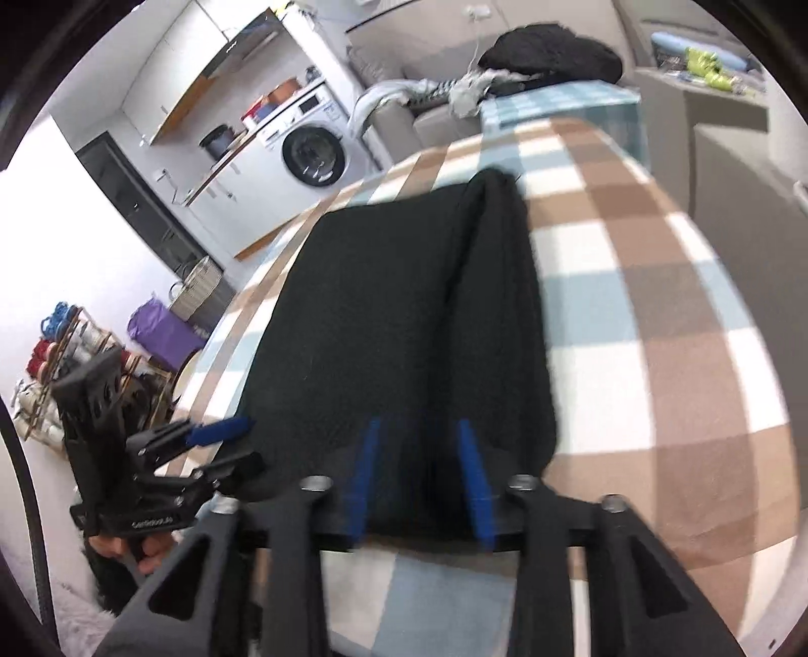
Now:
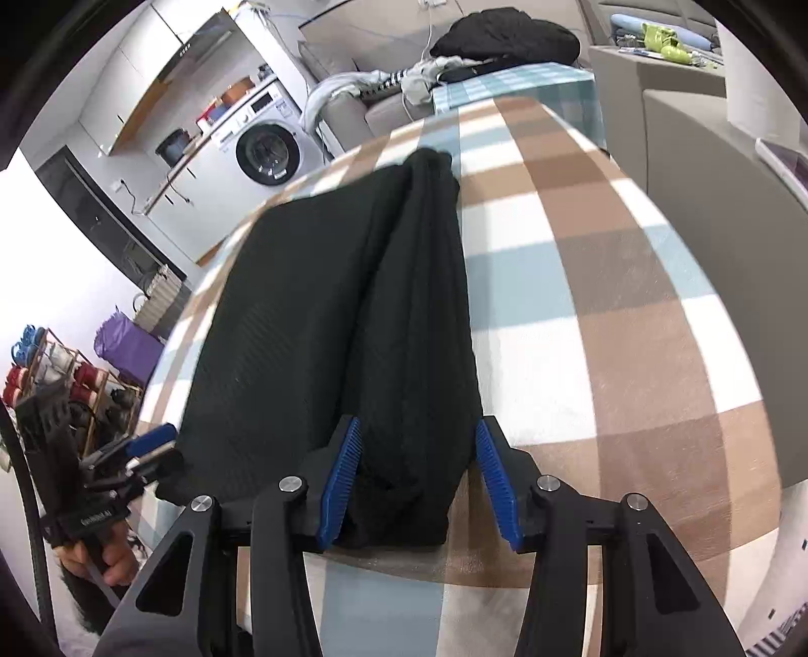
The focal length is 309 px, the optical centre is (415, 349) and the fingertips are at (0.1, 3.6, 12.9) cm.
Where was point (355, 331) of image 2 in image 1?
[436, 341]
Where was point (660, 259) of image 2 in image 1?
[711, 292]
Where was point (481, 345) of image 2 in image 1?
[555, 361]
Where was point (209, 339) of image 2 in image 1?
[268, 334]
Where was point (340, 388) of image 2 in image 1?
[429, 390]
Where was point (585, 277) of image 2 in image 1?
[647, 305]
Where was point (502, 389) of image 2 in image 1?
[575, 402]
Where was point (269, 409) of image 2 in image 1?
[342, 410]
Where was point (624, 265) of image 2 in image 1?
[680, 296]
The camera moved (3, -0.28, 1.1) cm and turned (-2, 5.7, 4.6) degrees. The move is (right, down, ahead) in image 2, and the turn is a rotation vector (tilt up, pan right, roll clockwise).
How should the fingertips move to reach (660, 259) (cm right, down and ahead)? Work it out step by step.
In image 1: (711, 292)
Lens distortion: too large to triangulate
Depth by eye ≈ 14.0 cm
Right of the camera ≈ 15.2 cm
Down from the camera ≈ -5.6 cm
From the fingertips = (right, down, depth) - fingertips = (15.2, -5.6, 14.0) - (0.1, 3.6, 12.9) = (15.1, -9.2, 1.1) cm
Would closing now pinch that exact spot? no
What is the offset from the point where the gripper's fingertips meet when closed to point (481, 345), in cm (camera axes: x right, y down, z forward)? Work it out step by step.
In image 1: (555, 361)
Lens distortion: too large to triangulate
Depth by eye ≈ 16.1 cm
Right of the camera = (x - centre x) * depth / focal length = (481 - 415) * 16.1 / 309 = 3.4 cm
Down from the camera = (y - centre y) * depth / focal length = (345 - 349) * 16.1 / 309 = -0.2 cm
From the fingertips = (right, down, depth) - fingertips = (3.4, -0.2, 16.1) - (0.1, 3.6, 12.9) = (3.3, -3.8, 3.2) cm
Would closing now pinch that exact spot? no
